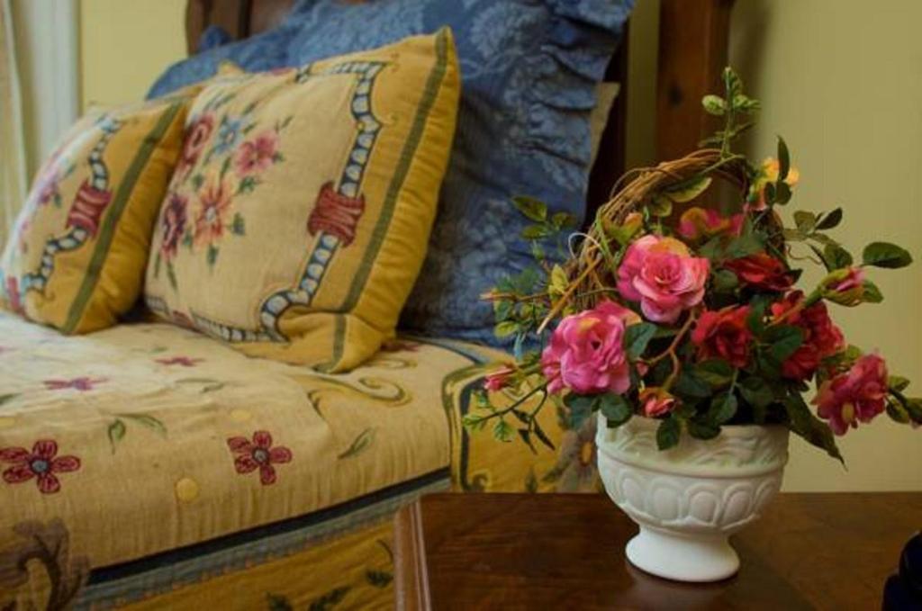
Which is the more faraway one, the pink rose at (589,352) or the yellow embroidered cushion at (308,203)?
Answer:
yellow embroidered cushion
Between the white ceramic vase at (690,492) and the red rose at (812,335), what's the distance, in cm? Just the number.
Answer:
15.8
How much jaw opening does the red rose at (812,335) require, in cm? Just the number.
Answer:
6.5
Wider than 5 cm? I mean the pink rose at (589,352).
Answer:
Yes.
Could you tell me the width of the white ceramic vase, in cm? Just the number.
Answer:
13.5
